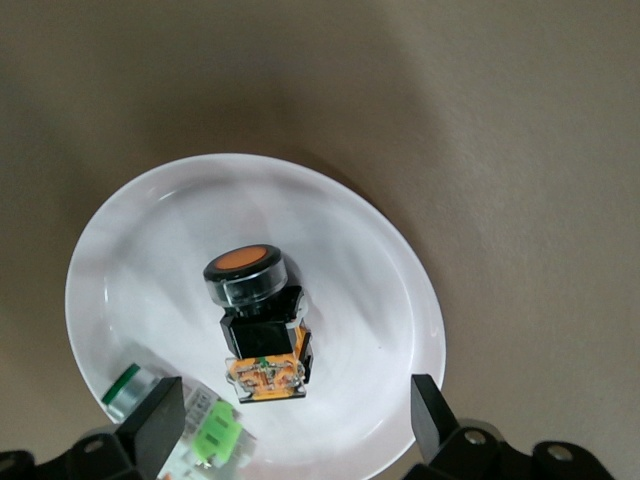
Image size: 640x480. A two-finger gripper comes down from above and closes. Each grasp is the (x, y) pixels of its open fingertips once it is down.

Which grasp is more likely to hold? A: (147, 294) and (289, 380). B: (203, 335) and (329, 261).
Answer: B

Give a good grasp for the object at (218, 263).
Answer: [[217, 317], [329, 309]]

